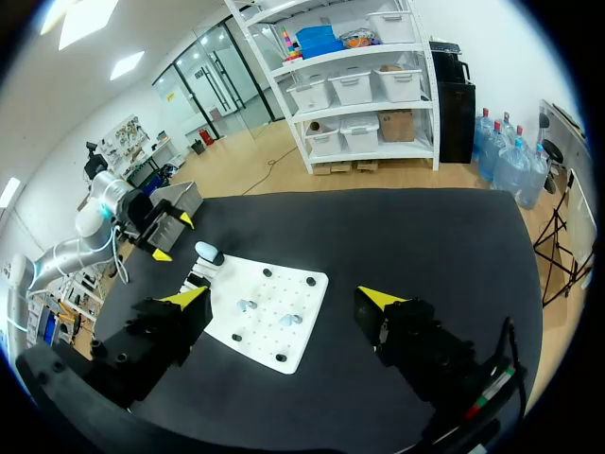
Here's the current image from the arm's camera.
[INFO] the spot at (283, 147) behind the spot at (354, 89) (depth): 1389 mm
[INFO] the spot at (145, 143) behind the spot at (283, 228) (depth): 2901 mm
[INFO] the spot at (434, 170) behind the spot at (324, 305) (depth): 1007 mm
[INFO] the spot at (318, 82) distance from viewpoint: 1163 mm
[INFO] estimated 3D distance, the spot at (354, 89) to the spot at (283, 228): 1229 mm
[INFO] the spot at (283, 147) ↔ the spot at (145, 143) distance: 3287 mm
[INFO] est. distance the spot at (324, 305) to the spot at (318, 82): 1427 mm
